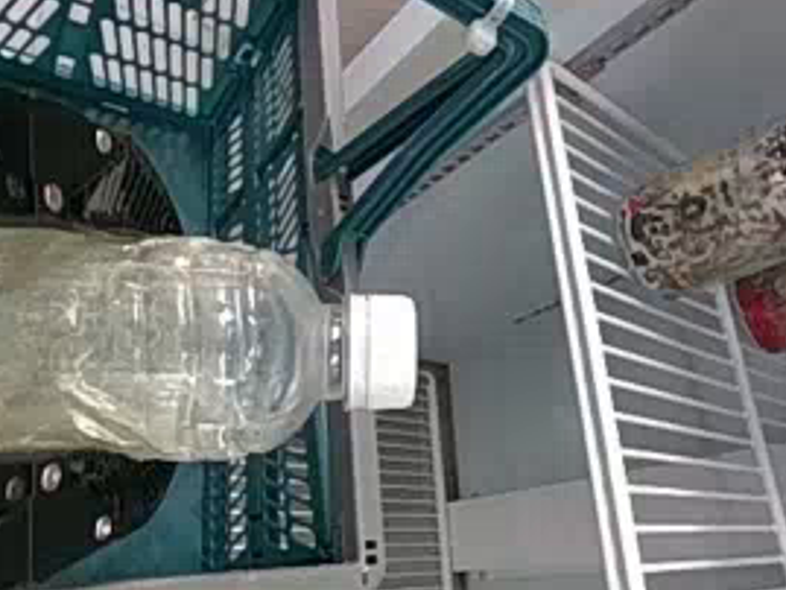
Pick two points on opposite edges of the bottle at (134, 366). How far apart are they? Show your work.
Physical span ≈ 5.0 cm
Edges: (131, 455), (140, 242)
Apparent span = √((140 − 131)² + (455 − 242)²) = 213 px
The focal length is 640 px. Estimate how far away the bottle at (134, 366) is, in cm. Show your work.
Depth = focal length × physical span / apparent span = 640 × 5.0 / 213 = 15.0 cm
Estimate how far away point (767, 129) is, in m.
0.30
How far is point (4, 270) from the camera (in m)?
0.14
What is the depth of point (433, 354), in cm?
84.9
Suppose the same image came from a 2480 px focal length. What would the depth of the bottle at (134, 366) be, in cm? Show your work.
Depth = focal length × physical span / apparent span = 2480 × 5.0 / 213 = 58.2 cm
